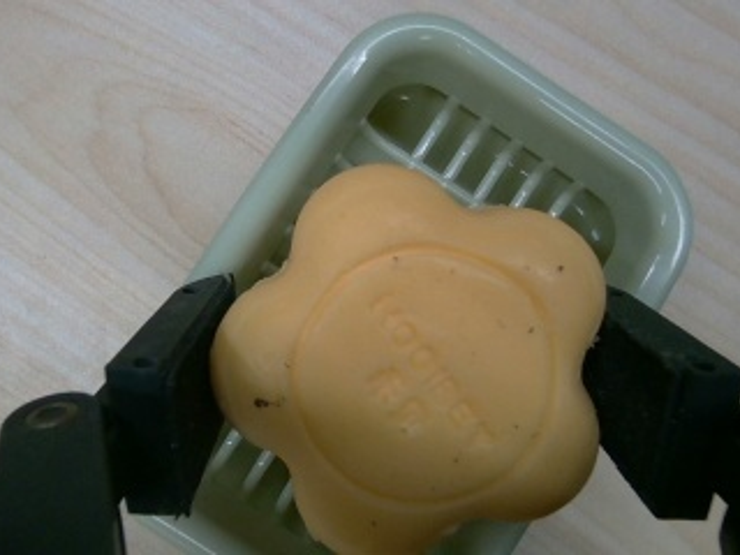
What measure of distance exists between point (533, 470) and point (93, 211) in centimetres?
12.1

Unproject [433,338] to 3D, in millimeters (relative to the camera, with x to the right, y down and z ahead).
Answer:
(9, 8, 70)

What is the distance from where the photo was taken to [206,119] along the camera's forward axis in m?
0.134

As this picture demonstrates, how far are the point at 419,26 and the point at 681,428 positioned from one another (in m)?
0.090

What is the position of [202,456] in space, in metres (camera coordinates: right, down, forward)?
(-0.026, 0.028, 0.076)

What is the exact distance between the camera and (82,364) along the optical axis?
0.421ft

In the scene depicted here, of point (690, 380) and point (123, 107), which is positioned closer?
point (690, 380)

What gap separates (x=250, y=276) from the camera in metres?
0.093

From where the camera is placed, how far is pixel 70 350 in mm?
128

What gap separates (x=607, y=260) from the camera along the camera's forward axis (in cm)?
12.3

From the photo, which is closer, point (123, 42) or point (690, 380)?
point (690, 380)

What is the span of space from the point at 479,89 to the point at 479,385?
0.072 metres

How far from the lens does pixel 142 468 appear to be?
68 millimetres

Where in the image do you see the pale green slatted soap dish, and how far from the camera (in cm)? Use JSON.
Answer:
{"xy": [556, 149], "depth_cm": 11.6}

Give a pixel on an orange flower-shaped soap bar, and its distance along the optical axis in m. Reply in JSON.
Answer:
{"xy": [417, 357], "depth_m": 0.070}

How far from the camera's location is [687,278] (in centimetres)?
14.4

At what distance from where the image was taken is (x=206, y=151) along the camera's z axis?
133 mm

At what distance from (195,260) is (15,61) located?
7.2 centimetres
